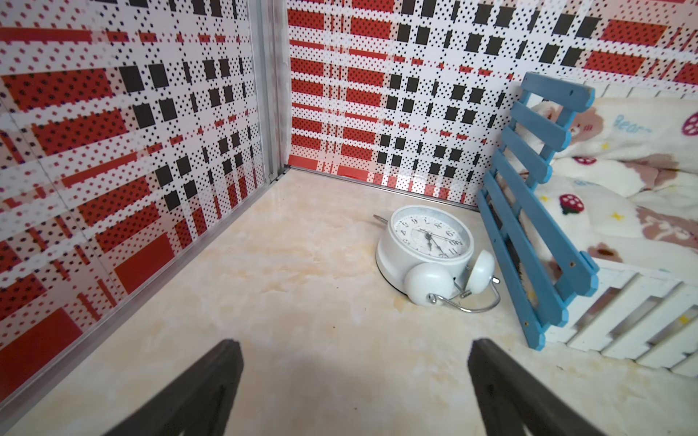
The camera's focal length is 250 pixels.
- From the camera, how far is the alarm clock, in centimetres? A rough figure will do.
= 28
- The alarm clock width, in centimetres? A rough figure will do.
= 13
